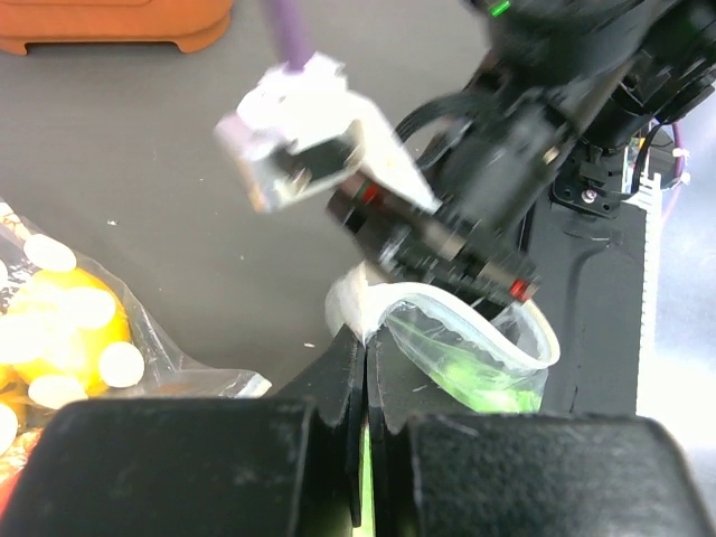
measured depth of point (x=638, y=87): 34.6 centimeters
measured distance point (x=674, y=345) to point (x=335, y=101): 39.9 centimeters
depth to point (x=215, y=338): 33.1 centimeters
camera proximity point (x=335, y=101) vs point (x=181, y=82): point (x=335, y=101)
point (x=632, y=114)–point (x=215, y=338) distance: 39.8 centimeters
